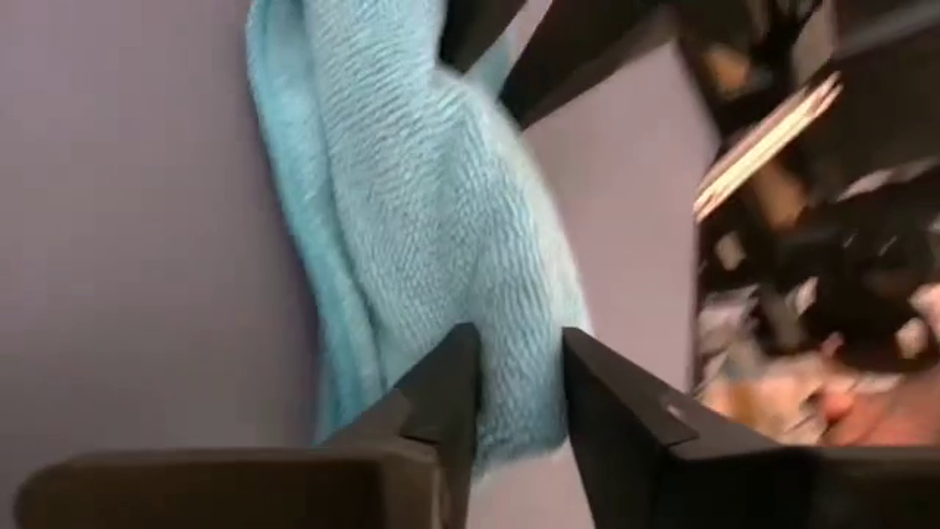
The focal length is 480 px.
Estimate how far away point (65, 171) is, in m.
0.067
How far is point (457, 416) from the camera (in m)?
0.072
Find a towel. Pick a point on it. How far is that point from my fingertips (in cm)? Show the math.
Where the fingertips would meet: at (518, 352), depth ≈ 11.0 cm
Towel: at (419, 207), depth ≈ 10.4 cm
Ahead = object depth − fingertip depth = 10.4 − 11.0 = -0.6 cm
Right of the fingertips ≈ -2.2 cm
Down from the fingertips ≈ -3.2 cm
Straight-line distance = √(ahead² + right² + down²) = √((-0.6)² + (-2.2)² + (-3.2)²) = 3.9 cm
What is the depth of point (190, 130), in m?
0.080
